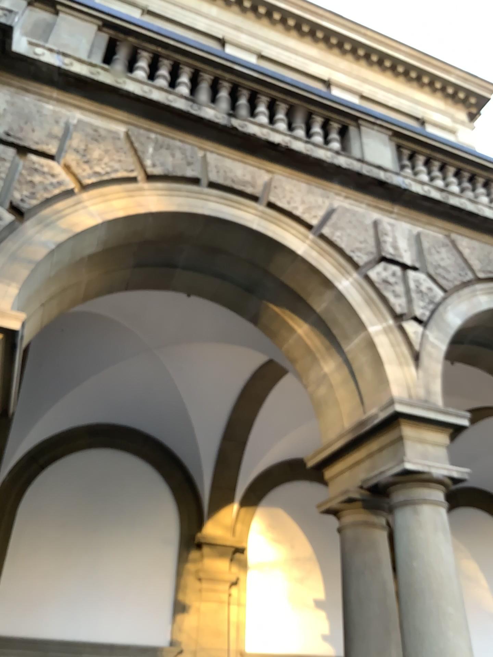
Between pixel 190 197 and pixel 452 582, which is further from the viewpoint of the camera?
pixel 190 197

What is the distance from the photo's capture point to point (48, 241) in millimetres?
3477

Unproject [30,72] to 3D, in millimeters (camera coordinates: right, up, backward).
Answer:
(-1578, 1839, -4066)

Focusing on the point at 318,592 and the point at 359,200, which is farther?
the point at 359,200

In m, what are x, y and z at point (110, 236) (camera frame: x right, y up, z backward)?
(-0.95, 0.60, -3.88)

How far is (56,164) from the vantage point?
3.75 meters

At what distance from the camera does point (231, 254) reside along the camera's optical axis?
4.53 metres

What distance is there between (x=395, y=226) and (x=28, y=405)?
3.36 meters

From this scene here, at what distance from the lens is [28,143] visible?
3.73 meters

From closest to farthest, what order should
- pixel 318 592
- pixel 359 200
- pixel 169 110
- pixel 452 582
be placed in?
pixel 452 582 → pixel 318 592 → pixel 169 110 → pixel 359 200

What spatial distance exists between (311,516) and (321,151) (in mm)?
3056

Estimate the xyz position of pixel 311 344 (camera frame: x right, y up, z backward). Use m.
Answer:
(0.56, -0.19, -4.76)

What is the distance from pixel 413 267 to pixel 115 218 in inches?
97.1

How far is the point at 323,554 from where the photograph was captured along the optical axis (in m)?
4.13

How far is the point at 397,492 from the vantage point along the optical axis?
141 inches

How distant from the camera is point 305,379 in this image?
16.3 ft

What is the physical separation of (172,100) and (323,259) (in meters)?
1.73

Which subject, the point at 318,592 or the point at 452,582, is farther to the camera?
the point at 318,592

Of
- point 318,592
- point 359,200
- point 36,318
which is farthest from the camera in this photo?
point 359,200

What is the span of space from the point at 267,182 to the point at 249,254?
600mm

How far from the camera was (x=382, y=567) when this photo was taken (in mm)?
3893

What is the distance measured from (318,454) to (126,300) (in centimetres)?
211

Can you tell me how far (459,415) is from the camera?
3.85 meters
